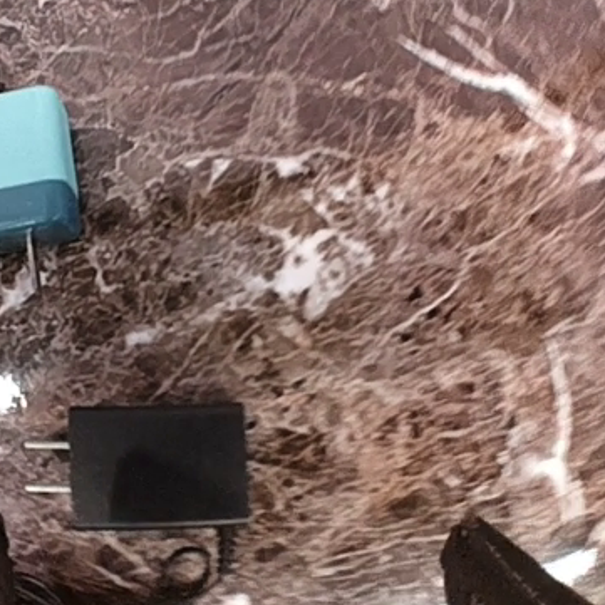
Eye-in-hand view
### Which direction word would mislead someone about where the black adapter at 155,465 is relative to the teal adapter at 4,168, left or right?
Left

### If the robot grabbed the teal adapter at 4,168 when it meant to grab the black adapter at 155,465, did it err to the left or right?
Left

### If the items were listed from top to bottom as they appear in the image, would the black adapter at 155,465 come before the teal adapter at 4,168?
No

